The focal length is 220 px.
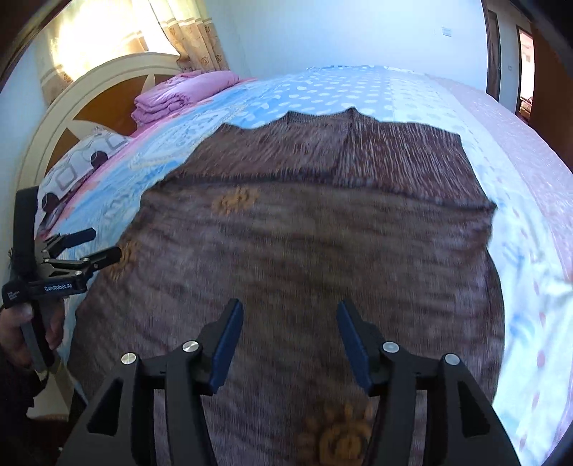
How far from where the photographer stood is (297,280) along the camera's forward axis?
0.485ft

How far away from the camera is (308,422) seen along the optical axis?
0.093 metres

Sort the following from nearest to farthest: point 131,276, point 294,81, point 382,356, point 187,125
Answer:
point 382,356 < point 131,276 < point 187,125 < point 294,81

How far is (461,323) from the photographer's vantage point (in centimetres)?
10.1

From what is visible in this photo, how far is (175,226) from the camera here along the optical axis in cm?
22.0

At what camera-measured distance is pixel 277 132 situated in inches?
12.60

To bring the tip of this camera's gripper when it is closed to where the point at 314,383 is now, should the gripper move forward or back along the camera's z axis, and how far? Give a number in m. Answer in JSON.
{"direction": "back", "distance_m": 0.024}

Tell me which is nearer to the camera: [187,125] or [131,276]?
[131,276]

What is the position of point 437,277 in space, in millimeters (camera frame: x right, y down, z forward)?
(102, 21, 125)

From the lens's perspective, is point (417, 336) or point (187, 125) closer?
point (417, 336)

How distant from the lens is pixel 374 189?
7.45 inches

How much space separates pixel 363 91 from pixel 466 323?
1.886 feet

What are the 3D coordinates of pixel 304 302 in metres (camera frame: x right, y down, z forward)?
(0.010, 0.035, 0.137)

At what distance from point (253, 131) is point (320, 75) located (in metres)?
0.653

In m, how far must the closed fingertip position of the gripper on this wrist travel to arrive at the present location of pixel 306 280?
0.025

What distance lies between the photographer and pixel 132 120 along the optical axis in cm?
90.1

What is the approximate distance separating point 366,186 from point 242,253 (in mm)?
127

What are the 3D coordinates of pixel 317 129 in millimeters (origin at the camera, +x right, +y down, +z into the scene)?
(41, -166, 280)

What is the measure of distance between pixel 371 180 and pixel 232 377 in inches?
7.90

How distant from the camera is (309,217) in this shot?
0.182 m

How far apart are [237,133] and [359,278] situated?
344 millimetres

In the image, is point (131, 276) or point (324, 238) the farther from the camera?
point (131, 276)

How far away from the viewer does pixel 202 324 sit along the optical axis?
0.140 meters

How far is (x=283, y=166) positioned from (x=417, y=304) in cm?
19.7

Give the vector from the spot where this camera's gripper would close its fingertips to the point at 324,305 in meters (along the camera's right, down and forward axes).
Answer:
(0.021, 0.001, 0.004)

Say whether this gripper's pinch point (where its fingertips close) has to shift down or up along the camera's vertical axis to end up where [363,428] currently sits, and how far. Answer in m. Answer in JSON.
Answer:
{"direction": "down", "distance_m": 0.063}

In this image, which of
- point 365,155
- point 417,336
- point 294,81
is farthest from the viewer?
point 294,81
